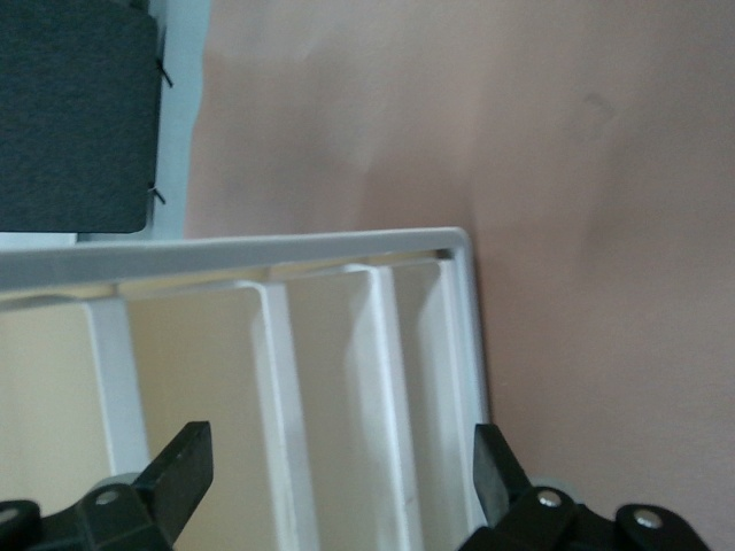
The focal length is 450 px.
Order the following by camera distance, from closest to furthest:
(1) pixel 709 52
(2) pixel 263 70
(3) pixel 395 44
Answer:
(1) pixel 709 52, (3) pixel 395 44, (2) pixel 263 70

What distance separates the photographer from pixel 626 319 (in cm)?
24.5

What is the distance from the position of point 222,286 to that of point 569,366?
0.675 feet

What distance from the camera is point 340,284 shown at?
25.3 cm

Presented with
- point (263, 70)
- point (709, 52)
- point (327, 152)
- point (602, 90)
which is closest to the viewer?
point (709, 52)

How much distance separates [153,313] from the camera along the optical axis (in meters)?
0.174

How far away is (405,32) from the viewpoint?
338 mm

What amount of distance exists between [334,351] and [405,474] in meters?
0.079

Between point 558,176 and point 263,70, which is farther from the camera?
point 263,70

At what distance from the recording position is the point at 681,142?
22.2 cm

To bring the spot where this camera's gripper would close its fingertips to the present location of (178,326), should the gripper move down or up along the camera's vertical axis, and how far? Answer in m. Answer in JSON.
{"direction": "up", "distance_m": 0.043}

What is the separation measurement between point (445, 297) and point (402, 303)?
0.098 ft

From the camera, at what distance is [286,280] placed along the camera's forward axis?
220 mm

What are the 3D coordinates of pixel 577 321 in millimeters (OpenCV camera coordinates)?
(122, 25, 264)

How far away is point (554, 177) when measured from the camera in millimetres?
268

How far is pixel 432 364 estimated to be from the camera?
300 millimetres

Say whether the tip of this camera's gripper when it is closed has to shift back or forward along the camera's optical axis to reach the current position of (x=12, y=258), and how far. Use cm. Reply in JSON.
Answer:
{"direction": "back", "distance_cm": 3.7}

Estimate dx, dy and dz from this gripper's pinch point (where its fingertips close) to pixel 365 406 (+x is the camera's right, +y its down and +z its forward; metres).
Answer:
(0.007, 0.012, 0.098)

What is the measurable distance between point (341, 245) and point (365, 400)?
0.323ft

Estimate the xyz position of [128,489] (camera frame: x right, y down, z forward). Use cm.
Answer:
(-5.9, 5.1, 10.7)

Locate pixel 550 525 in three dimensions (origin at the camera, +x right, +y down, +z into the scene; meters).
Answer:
(0.039, 0.053, 0.095)

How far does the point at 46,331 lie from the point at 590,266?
26.1cm

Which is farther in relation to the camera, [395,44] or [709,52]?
[395,44]

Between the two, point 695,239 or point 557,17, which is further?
point 557,17

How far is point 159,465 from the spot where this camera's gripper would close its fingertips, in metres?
0.066

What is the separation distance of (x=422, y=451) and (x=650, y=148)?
0.225 metres

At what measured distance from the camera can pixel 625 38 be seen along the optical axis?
23.6 cm
